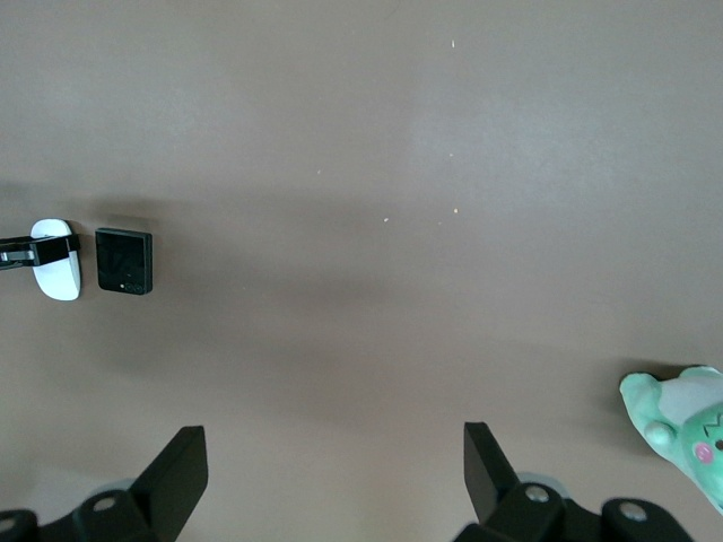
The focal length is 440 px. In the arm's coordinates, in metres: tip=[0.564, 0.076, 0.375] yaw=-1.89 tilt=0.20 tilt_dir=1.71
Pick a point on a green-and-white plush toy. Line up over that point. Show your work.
Green-and-white plush toy: pixel (682, 434)
Where the gripper would land: (408, 258)
Error right in the image ≈ 0.262 m
Error up in the image ≈ -0.138 m
Image right, in the arm's axes = (cos(yaw), sin(yaw)) = (cos(-1.89), sin(-1.89)) = (-0.314, -0.949)
Image up, in the arm's axes = (-sin(yaw), cos(yaw)) = (0.949, -0.314)
Move = error right × image right + error up × image up = 0.262 × (-0.314, -0.949) + (-0.138) × (0.949, -0.314) = (-0.213, -0.205) m
Target = tip + move = (0.564, 0.076) + (-0.213, -0.205) = (0.351, -0.129) m
Length of the move = √((-0.213)² + (-0.205)²) = 0.296 m
Lined up before the move (within 0.02 m)? 0.296 ≥ 0.02, so no
